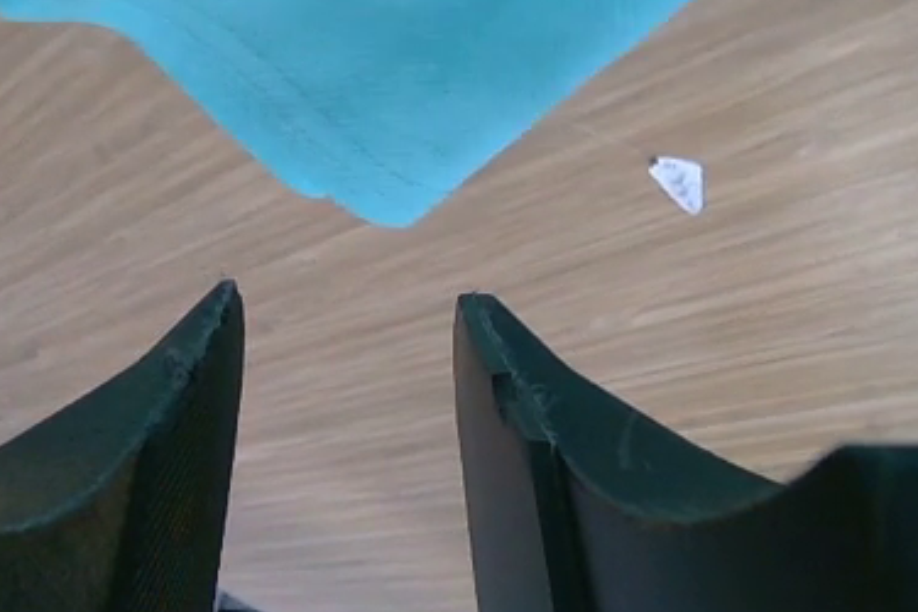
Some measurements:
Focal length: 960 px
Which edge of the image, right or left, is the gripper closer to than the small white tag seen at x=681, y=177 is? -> left
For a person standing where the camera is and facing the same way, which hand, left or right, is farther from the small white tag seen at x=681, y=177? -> left
